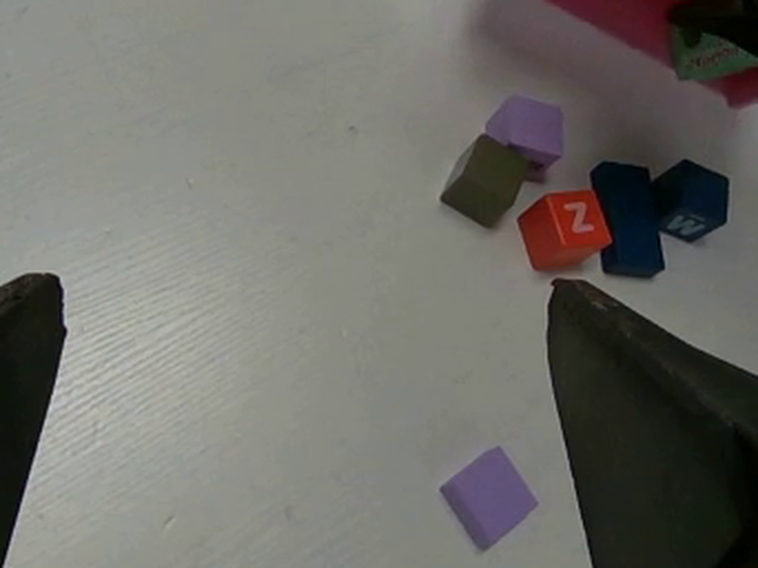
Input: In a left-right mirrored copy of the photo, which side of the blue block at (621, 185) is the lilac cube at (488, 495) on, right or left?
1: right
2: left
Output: 1
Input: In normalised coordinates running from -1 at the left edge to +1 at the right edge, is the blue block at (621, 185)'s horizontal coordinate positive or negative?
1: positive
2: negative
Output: 1
